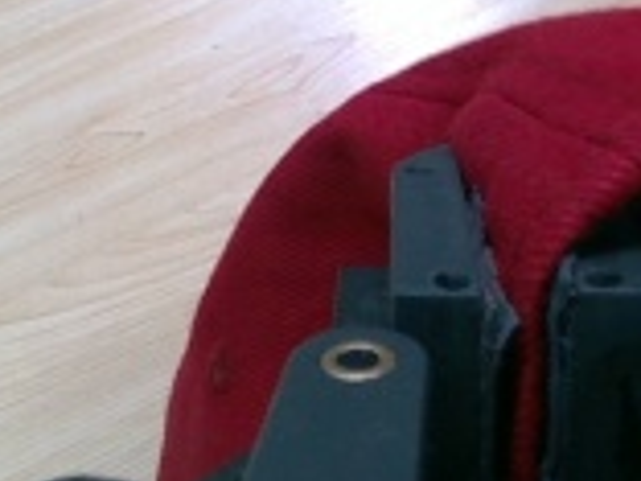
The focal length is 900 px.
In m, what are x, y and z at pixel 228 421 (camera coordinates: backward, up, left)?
(-0.178, -0.035, 0.017)

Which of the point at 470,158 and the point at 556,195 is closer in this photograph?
the point at 556,195

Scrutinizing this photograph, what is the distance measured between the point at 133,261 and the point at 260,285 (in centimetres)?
15.7

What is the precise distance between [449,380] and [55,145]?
1.011 ft

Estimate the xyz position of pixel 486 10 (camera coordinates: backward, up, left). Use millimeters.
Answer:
(-383, 102, -74)

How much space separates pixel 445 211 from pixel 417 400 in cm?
3.1

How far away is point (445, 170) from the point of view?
11.0 centimetres

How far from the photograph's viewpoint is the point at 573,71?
4.10 inches

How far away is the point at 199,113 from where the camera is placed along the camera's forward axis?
36.4cm

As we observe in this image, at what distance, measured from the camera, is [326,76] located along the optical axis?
1.208 feet

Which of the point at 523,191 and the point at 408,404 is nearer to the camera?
the point at 408,404

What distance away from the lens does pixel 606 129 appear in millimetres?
89

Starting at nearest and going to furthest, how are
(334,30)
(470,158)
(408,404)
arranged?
(408,404)
(470,158)
(334,30)

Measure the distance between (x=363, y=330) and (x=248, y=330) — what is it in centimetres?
9.9

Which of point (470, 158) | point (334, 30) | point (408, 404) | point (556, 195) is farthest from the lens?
point (334, 30)

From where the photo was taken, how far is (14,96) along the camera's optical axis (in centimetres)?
38.5

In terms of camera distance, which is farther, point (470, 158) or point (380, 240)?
point (380, 240)

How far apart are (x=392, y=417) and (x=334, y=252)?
99mm

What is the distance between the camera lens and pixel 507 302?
0.087m

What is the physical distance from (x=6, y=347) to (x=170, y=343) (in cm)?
5.4

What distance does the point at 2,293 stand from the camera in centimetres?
31.8

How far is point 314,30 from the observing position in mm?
389

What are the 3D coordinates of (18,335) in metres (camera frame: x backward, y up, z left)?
(-0.306, -0.030, 0.098)
